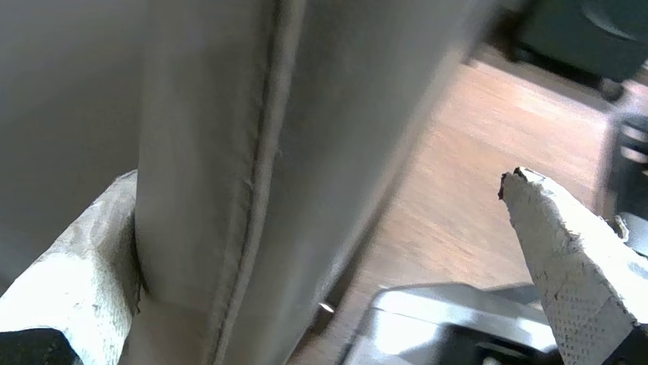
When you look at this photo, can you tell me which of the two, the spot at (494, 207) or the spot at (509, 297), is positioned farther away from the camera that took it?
The spot at (494, 207)
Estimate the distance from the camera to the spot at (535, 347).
23.9 inches
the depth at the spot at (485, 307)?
25.3 inches
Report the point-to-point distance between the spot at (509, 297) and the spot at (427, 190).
19.4 inches
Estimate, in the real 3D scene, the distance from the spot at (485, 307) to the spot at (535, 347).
3.1 inches
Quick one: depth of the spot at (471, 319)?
24.7 inches
